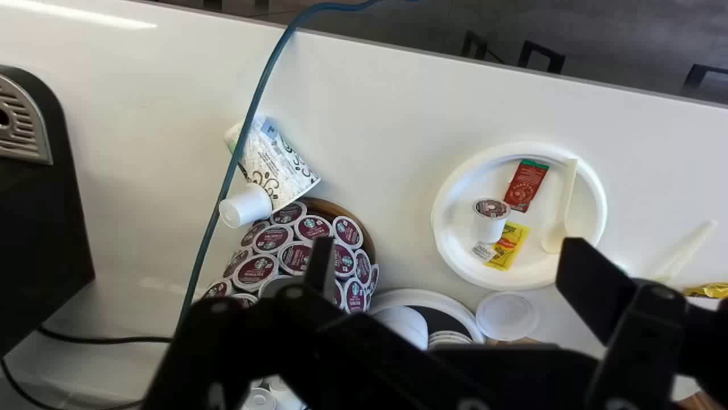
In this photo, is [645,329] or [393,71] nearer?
[645,329]

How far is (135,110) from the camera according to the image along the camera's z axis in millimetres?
576

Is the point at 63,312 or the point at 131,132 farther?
the point at 63,312

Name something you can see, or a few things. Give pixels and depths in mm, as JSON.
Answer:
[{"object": "paper cup", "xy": [280, 169], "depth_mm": 512}]

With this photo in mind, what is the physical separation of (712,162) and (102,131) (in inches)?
31.84

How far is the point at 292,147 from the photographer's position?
57.1 cm

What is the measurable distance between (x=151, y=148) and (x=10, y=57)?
21.0 cm

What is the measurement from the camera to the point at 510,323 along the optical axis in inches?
25.78

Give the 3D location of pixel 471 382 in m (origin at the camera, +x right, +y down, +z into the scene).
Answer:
(0.019, 0.032, 0.075)

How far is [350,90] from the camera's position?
52.7 cm

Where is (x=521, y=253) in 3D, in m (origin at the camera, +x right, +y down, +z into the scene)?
(0.224, 0.068, 0.602)

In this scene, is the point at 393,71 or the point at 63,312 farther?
the point at 63,312

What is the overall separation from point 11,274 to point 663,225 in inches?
34.40

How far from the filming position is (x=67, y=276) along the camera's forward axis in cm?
66.6

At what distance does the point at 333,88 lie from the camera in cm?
52.8

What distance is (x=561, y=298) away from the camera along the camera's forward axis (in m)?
0.634

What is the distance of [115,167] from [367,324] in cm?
65.2

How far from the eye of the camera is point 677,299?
11.3 centimetres
